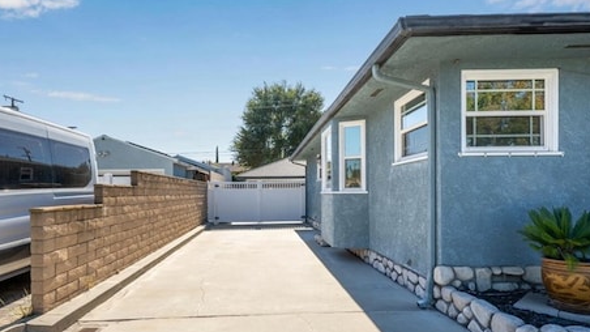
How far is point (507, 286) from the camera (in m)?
4.531
